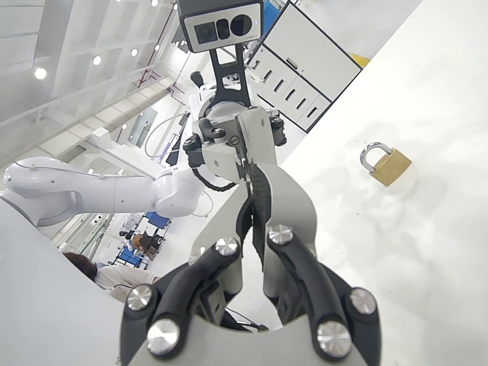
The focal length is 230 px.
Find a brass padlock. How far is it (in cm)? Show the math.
Location: (386, 164)
Endpoints: (371, 176), (393, 148)
Size in pixels = √((393 - 371)² + (176 - 148)²) = 36 px
Actual size ≈ 4.5 cm
Depth = focal length × actual size / size in pixels = 230 × 4.5 / 36 = 28.8 cm
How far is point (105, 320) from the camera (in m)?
0.347
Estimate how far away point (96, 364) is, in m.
0.298
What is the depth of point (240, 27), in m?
0.186
